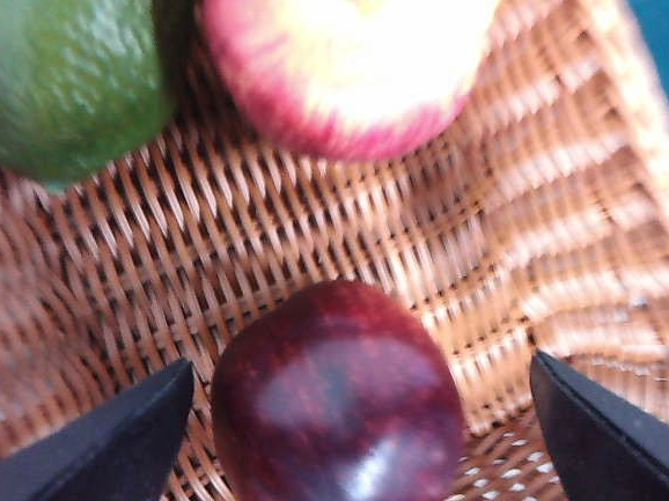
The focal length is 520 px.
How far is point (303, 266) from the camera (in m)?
0.172
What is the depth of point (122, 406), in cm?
9.7
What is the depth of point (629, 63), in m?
0.133
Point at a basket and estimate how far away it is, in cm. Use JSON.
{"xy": [564, 256], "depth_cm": 16.2}
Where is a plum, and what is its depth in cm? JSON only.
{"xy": [339, 404], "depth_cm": 10.9}
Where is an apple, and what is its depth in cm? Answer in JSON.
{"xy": [351, 53], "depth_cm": 10.9}
